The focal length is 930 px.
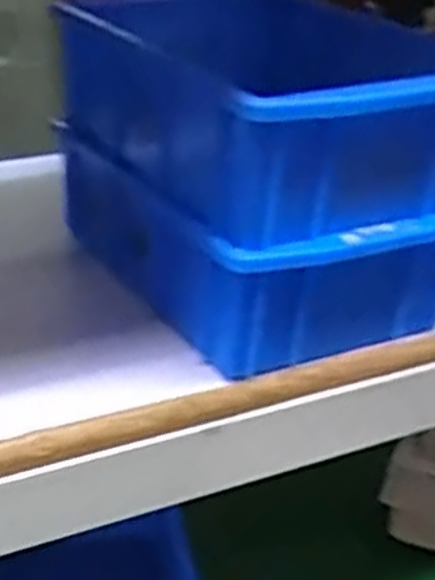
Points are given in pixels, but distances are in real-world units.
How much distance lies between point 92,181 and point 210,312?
114mm

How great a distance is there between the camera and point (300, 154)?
1.165 feet

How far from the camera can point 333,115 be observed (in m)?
0.348

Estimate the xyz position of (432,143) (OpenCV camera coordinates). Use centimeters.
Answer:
(8.4, -5.7, 38.5)

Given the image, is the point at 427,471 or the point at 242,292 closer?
the point at 242,292

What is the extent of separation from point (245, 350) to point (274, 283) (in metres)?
0.033

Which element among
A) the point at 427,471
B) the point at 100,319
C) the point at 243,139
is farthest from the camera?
the point at 427,471

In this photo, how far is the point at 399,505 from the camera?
63.7 centimetres

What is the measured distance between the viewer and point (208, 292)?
394 millimetres

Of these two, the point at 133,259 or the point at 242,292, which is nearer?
the point at 242,292

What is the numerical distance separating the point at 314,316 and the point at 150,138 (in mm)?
107

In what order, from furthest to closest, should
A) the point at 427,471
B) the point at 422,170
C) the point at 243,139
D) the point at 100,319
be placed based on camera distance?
the point at 427,471, the point at 100,319, the point at 422,170, the point at 243,139

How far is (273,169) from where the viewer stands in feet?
1.153

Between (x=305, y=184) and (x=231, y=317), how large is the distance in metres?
0.063

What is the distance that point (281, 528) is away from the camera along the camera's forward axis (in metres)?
0.665

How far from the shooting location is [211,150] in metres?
0.374

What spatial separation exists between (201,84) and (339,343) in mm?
133

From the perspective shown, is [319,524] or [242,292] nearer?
[242,292]

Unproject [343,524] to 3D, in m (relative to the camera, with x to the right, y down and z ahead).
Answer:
(0.089, 0.165, 0.652)

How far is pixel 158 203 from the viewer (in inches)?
16.50

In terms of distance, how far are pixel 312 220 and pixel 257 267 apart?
0.029 metres

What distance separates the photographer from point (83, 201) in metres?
0.492

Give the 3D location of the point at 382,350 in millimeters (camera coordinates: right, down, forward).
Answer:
(75, 28, 433)
